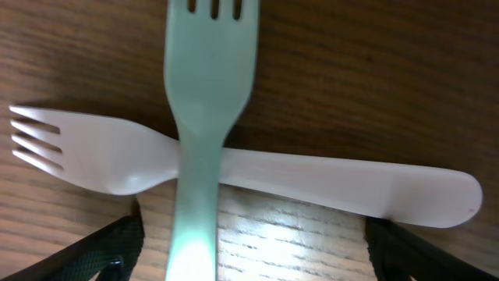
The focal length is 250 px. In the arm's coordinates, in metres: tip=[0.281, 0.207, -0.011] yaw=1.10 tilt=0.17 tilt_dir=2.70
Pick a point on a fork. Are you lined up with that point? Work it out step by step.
Fork: pixel (210, 54)
Spot straight below the gripper: (248, 228)
Error right in the picture ≈ -0.012 m
Error up in the picture ≈ 0.063 m
Picture right, in the arm's axes = (cos(yaw), sin(yaw)) = (cos(1.10), sin(1.10)) = (0.454, 0.891)
Picture up, in the arm's axes = (-sin(yaw), cos(yaw)) = (-0.891, 0.454)
Move = error right × picture right + error up × picture up = -0.012 × (0.454, 0.891) + 0.063 × (-0.891, 0.454) = (-0.062, 0.018) m
Target = tip + move = (0.281, 0.207) + (-0.062, 0.018) = (0.219, 0.225) m
Length of the move = √((-0.062)² + 0.018²) = 0.065 m
Lined up (within 0.02 m)? 0.065 ≥ 0.02, so no
